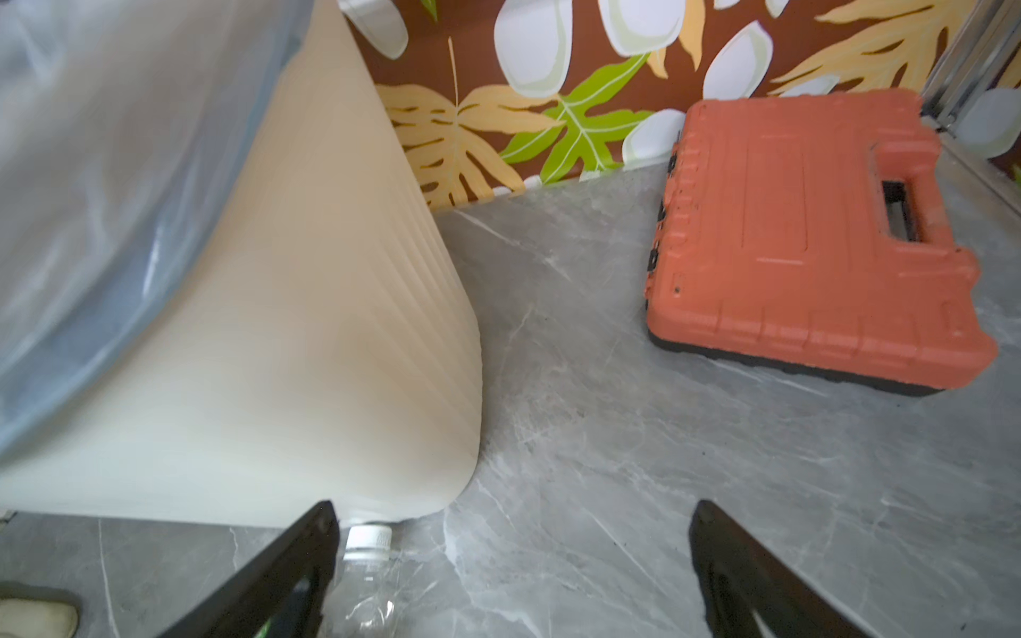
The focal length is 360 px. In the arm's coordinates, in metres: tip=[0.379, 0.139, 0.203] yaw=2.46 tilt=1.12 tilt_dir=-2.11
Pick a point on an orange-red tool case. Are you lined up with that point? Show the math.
Orange-red tool case: pixel (810, 269)
Where the gripper would land if lowered vertically: (586, 570)
Offset right in the picture: about 0.183 m
Offset up in the picture: about 0.164 m
Picture right, in the arm's axes = (cos(yaw), sin(yaw)) = (cos(2.46), sin(2.46)) = (-0.777, 0.630)
Picture up, in the arm's axes = (-sin(yaw), cos(yaw)) = (-0.630, -0.777)
Move = offset right * picture right + offset up * picture up = 0.183 * (-0.777, 0.630) + 0.164 * (-0.630, -0.777) = (-0.246, -0.012) m
Goal = tip + move = (0.379, 0.139) + (-0.246, -0.012) = (0.133, 0.127) m
Distance to move = sqrt((-0.246)^2 + (-0.012)^2) = 0.246 m
Lined up (within 0.02 m)? 0.246 >= 0.02, so no
